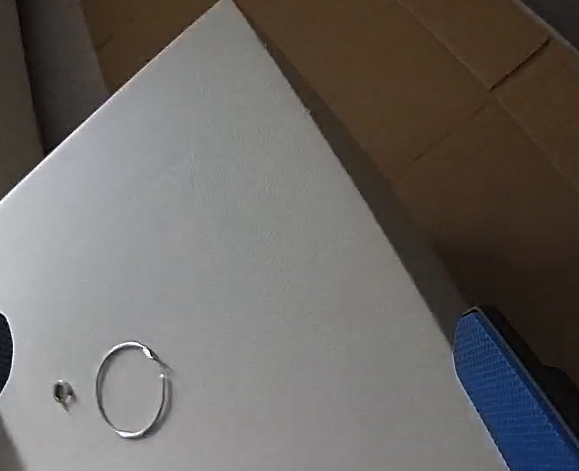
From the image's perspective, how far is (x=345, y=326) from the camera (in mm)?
215

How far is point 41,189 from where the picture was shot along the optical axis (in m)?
0.337

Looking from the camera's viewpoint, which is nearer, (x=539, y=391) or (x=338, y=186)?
(x=539, y=391)

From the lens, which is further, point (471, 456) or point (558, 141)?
point (558, 141)

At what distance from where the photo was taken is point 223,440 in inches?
8.86

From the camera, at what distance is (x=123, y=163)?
30.4 centimetres

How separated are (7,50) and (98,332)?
3.283ft

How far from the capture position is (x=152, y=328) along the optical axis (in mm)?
261

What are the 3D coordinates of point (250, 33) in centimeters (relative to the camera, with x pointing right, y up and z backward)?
(-2.1, 11.3, -28.2)

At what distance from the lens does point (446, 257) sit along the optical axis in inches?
25.27

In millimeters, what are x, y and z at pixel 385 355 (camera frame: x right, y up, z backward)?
(38, -48, -204)

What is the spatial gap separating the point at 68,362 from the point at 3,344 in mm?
201

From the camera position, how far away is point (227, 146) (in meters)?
0.268

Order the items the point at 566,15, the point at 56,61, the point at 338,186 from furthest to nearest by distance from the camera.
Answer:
1. the point at 56,61
2. the point at 566,15
3. the point at 338,186

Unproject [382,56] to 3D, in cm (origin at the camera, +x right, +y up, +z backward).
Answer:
(14.5, 26.5, -75.9)

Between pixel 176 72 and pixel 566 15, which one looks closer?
pixel 176 72

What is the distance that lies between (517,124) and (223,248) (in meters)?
0.530

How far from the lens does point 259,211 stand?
0.819 feet

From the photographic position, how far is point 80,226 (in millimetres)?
307

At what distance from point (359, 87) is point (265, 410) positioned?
0.626 meters

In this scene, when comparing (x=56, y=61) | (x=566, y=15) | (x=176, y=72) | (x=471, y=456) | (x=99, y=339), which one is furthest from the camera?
(x=56, y=61)

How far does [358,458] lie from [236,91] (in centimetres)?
19.2

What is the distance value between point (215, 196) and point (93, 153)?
10.8 centimetres
